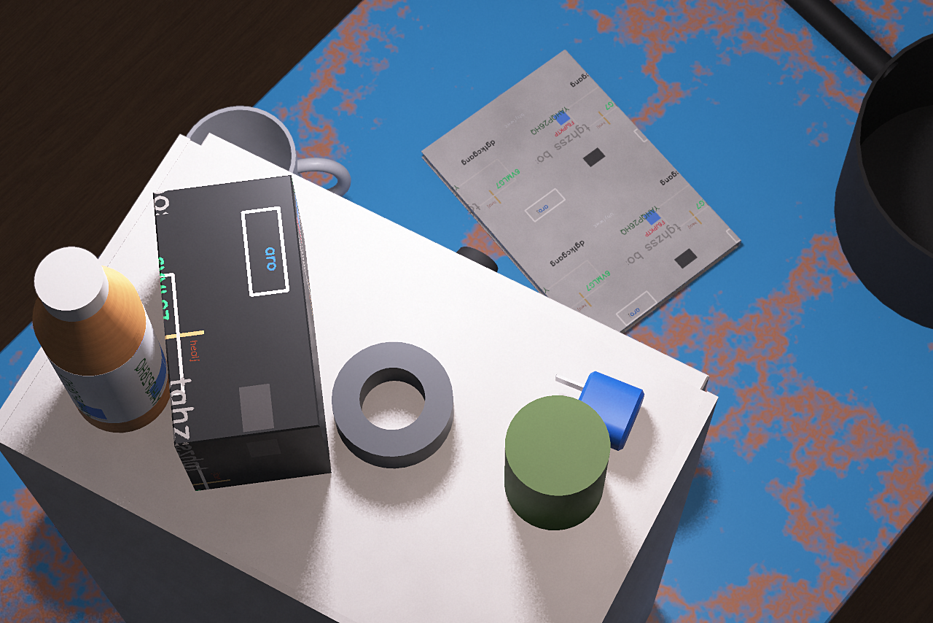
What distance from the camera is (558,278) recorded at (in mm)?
1490

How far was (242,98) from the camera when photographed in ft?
7.855

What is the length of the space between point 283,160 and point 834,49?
44.0 centimetres

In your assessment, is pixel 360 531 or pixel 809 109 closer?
pixel 360 531

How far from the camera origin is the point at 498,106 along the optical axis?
5.067 feet

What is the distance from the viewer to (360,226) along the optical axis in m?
1.029

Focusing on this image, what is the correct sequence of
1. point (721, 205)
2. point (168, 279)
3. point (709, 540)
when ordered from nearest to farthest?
point (168, 279) → point (709, 540) → point (721, 205)

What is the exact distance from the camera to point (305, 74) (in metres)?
1.569

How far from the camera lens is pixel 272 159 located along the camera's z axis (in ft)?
4.983

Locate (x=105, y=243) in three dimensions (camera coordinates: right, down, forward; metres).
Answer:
(-0.419, -0.079, 2.326)

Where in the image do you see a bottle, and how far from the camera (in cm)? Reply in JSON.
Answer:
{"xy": [100, 341], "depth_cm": 89.3}

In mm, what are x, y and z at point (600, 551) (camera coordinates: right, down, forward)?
(65, 115, 963)

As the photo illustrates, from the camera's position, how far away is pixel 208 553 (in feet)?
3.170

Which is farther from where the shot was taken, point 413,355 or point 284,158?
point 284,158

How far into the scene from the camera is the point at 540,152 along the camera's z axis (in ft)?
5.018

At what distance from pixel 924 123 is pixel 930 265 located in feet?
0.628

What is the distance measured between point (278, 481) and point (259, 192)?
14.1 centimetres

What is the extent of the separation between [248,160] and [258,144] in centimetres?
45.2

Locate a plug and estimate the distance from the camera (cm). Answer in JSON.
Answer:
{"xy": [610, 403], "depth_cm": 97.1}
